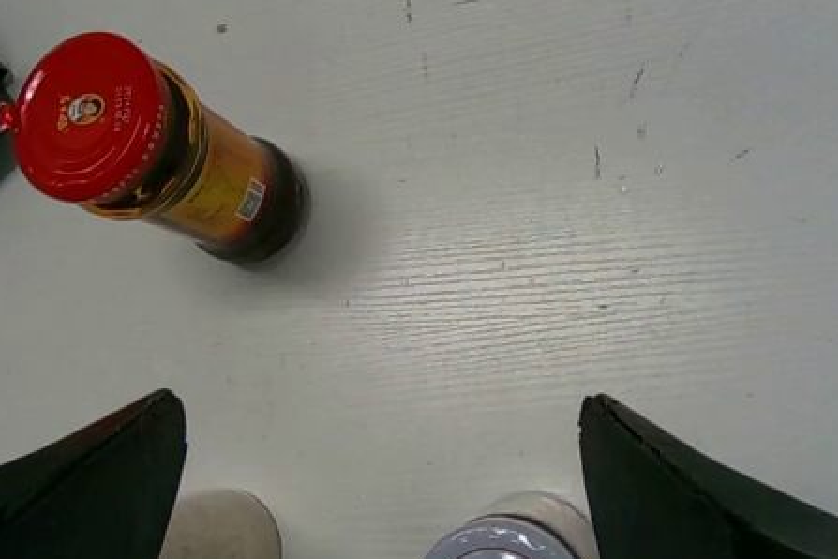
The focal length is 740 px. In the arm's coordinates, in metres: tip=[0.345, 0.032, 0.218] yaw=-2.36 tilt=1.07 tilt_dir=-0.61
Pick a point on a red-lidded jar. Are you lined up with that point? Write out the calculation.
Red-lidded jar: pixel (115, 137)
Where the gripper would land, going straight down: (533, 429)
Error right in the picture: about -0.128 m
Error up in the picture: about 0.101 m
Picture right, in the arm's axes = (cos(yaw), sin(yaw)) = (cos(-2.36), sin(-2.36)) = (-0.710, -0.704)
Picture up, in the arm's axes = (-sin(yaw), cos(yaw)) = (0.704, -0.710)
Move = error right * picture right + error up * picture up = -0.128 * (-0.710, -0.704) + 0.101 * (0.704, -0.710) = (0.162, 0.018) m
Goal = tip + move = (0.345, 0.032) + (0.162, 0.018) = (0.507, 0.050) m
Length of the move = sqrt(0.162^2 + 0.018^2) = 0.163 m
Lined up (within 0.02 m)? 0.163 >= 0.02, so no
